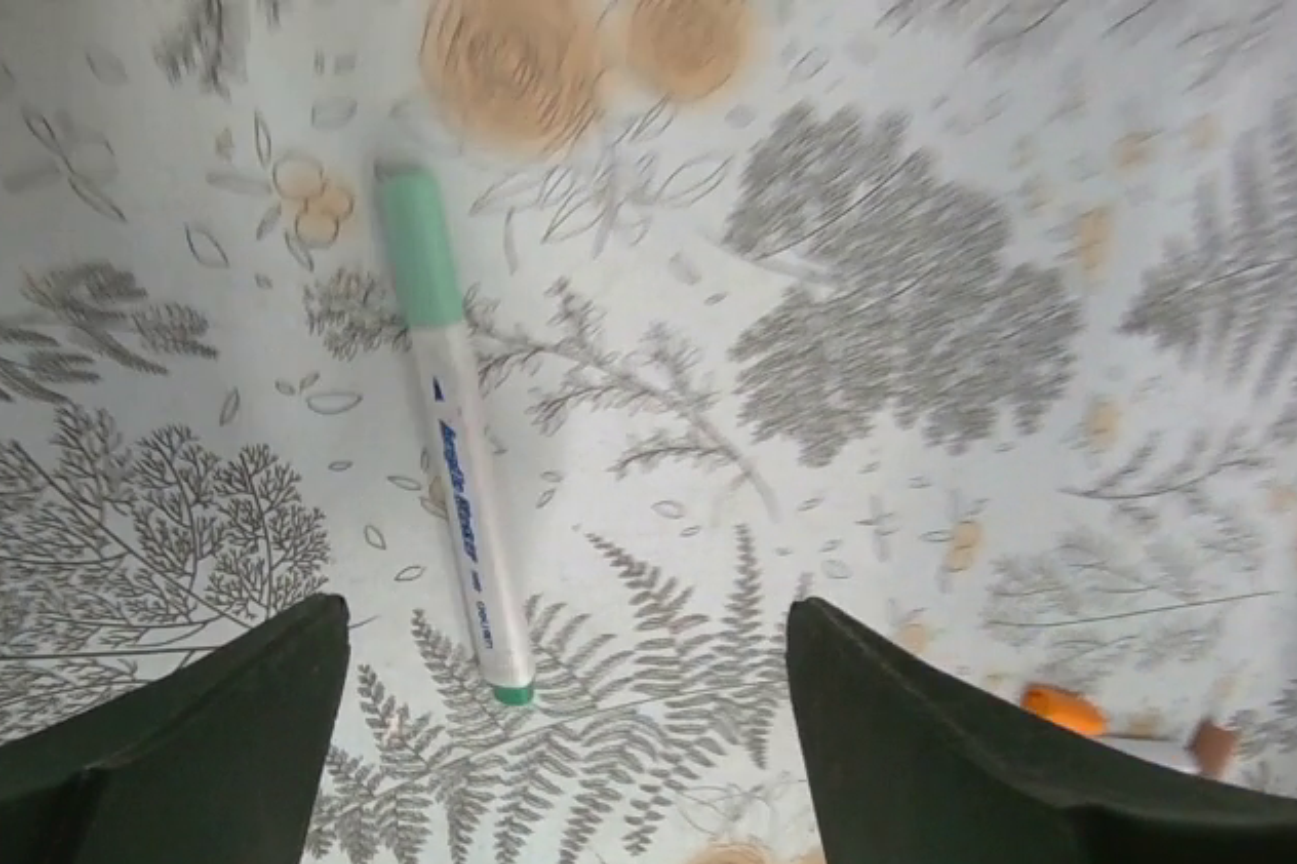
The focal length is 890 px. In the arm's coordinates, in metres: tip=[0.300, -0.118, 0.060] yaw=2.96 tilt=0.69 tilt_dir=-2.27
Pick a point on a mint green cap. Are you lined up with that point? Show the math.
Mint green cap: pixel (419, 237)
Where the gripper would land if lowered straight down: (472, 520)
Offset right in the image ≈ -0.009 m
Offset up in the image ≈ 0.061 m
Image right, in the arm's axes = (cos(yaw), sin(yaw)) = (cos(2.96), sin(2.96)) = (-0.984, 0.181)
Image up, in the arm's axes = (-sin(yaw), cos(yaw)) = (-0.181, -0.984)
Move = offset right · image right + offset up · image up = -0.009 · (-0.984, 0.181) + 0.061 · (-0.181, -0.984) = (-0.002, -0.062) m
Target = tip + move = (0.300, -0.118) + (-0.002, -0.062) = (0.298, -0.180) m
Length of the move = √((-0.002)² + (-0.062)²) = 0.062 m
Lined up (within 0.02 m)? 0.062 ≥ 0.02, so no
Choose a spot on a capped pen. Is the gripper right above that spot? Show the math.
Capped pen: pixel (458, 442)
Where the gripper would land if lowered straight down: (472, 520)
Offset right in the image ≈ -0.002 m
Offset up in the image ≈ 0.018 m
Image right, in the arm's axes = (cos(yaw), sin(yaw)) = (cos(2.96), sin(2.96)) = (-0.984, 0.181)
Image up, in the arm's axes = (-sin(yaw), cos(yaw)) = (-0.181, -0.984)
Move = offset right · image right + offset up · image up = -0.002 · (-0.984, 0.181) + 0.018 · (-0.181, -0.984) = (-0.001, -0.018) m
Target = tip + move = (0.300, -0.118) + (-0.001, -0.018) = (0.299, -0.136) m
Length of the move = √((-0.001)² + (-0.018)²) = 0.018 m
Lined up (within 0.02 m)? 0.018 < 0.02, so yes
